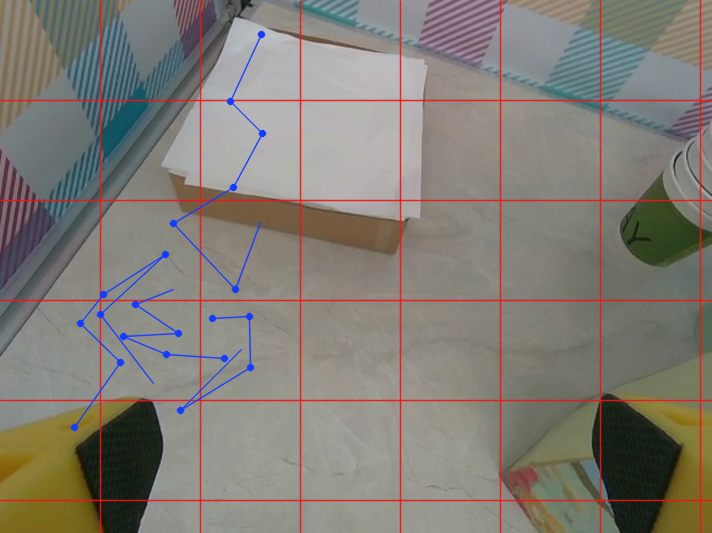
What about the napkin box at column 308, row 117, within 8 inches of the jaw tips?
nope
